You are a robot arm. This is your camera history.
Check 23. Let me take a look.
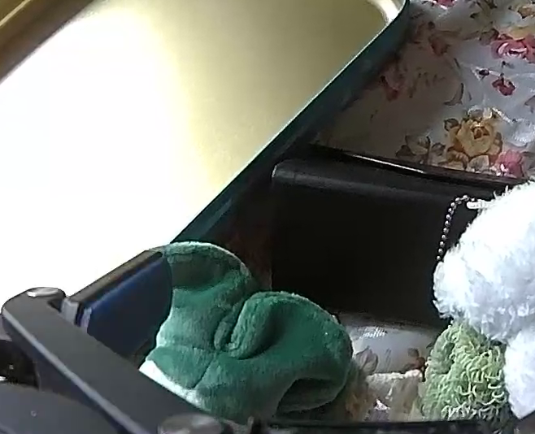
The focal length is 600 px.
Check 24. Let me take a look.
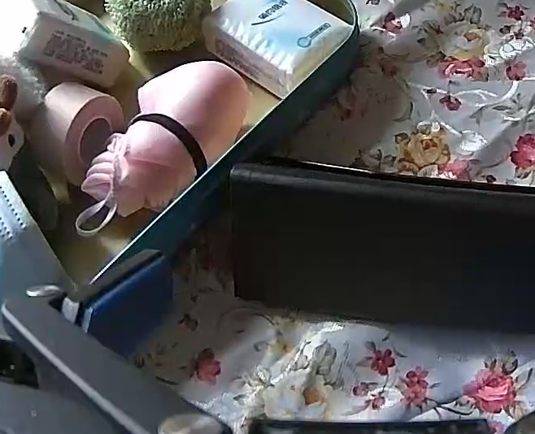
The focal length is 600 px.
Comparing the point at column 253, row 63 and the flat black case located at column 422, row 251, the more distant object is the point at column 253, row 63.
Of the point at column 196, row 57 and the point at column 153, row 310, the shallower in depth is the point at column 153, row 310.
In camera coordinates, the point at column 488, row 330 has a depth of 251 mm.
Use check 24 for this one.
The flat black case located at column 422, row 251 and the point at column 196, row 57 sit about 186 mm from each other.
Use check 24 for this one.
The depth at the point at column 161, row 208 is 278 mm.
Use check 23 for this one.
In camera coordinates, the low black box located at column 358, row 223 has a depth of 232 mm.
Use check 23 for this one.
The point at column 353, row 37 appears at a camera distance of 309 mm.
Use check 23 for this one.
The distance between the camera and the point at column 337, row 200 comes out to 230 mm.
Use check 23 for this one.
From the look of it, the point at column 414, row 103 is 294 mm from the camera.
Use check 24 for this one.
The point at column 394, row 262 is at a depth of 249 mm.
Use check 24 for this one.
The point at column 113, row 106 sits 295 mm from the camera.
